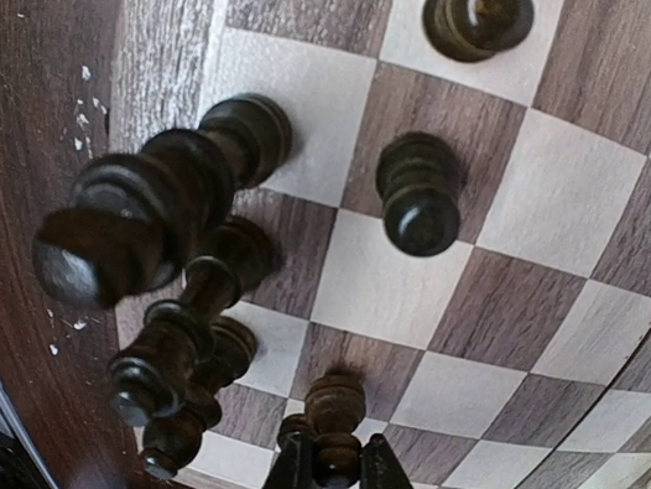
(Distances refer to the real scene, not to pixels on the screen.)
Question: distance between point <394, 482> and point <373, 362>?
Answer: around 3.7 centimeters

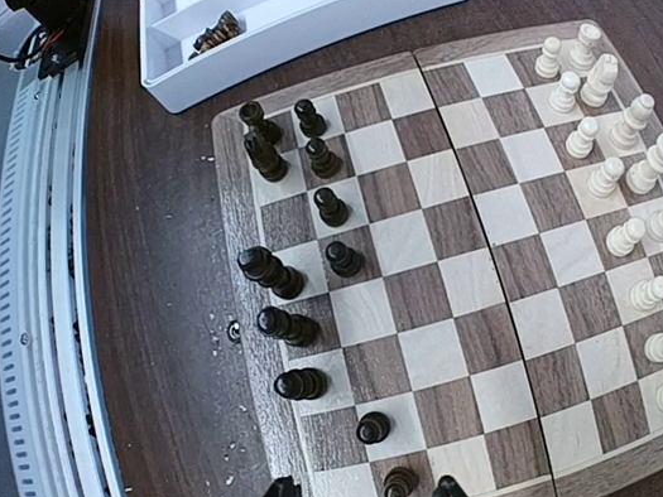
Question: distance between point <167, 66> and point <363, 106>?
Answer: around 18.1 centimeters

